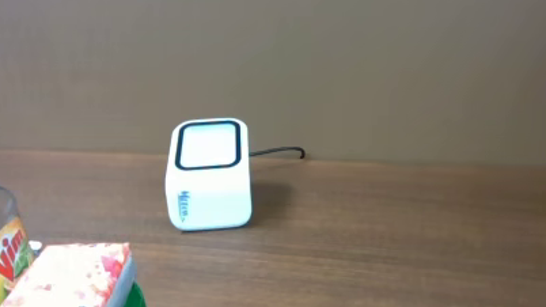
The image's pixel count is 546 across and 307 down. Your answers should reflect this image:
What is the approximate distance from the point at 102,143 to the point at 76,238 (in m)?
0.26

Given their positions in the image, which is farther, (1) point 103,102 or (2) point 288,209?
(1) point 103,102

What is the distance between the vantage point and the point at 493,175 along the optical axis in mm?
558

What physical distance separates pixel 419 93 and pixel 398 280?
0.28 metres

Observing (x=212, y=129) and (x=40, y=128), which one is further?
(x=40, y=128)

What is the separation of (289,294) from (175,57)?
1.274ft

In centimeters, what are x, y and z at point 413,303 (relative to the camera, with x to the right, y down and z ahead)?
(11.8, 12.6, 35.5)

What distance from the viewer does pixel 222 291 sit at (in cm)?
39.1

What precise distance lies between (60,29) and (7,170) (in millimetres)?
223

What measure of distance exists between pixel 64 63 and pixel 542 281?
0.67m

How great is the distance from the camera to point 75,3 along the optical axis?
24.99 inches

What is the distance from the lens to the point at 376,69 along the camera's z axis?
0.57m

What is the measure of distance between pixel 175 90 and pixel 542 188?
1.672 feet

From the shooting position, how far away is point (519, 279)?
37.2 cm

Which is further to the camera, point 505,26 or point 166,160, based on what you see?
point 166,160

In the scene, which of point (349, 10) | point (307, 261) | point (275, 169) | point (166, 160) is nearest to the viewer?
point (307, 261)

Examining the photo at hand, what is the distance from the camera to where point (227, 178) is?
471mm

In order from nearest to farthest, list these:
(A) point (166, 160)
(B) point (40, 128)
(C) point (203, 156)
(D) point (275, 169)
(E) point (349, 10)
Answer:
(C) point (203, 156) < (E) point (349, 10) < (D) point (275, 169) < (A) point (166, 160) < (B) point (40, 128)

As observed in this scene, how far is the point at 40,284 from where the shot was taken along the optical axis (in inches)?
9.57

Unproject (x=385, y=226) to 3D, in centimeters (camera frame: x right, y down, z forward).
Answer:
(12.2, 7.9, 46.8)

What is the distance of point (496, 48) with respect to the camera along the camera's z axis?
0.53 meters

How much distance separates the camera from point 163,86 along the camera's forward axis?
65.5 cm

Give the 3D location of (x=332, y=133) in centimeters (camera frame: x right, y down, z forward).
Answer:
(8.5, -2.8, 62.2)
